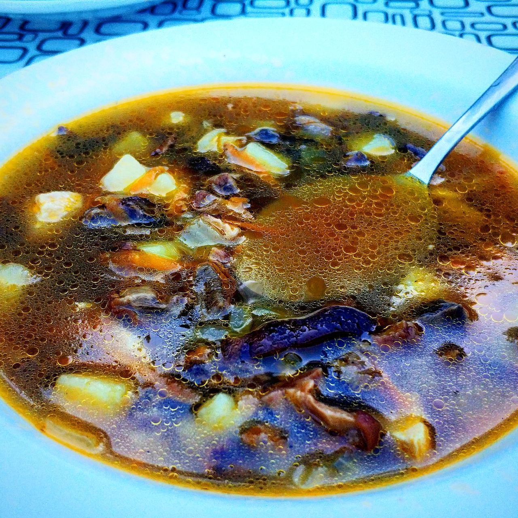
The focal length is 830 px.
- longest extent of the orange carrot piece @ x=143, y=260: 22 mm
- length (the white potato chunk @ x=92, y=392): 21 mm
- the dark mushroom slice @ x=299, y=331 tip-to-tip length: 43 mm
